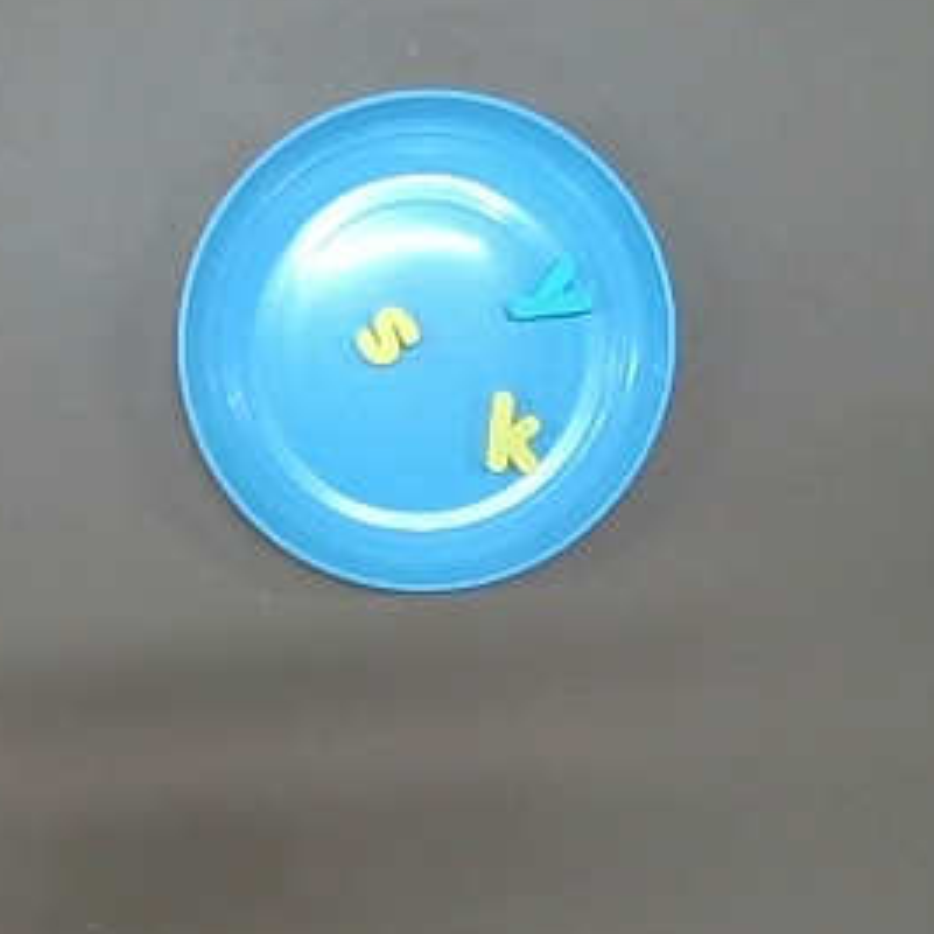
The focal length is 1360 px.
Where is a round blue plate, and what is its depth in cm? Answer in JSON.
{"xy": [432, 302], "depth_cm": 55.0}
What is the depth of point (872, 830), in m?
0.584
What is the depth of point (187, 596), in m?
0.572
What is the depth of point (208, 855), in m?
0.585
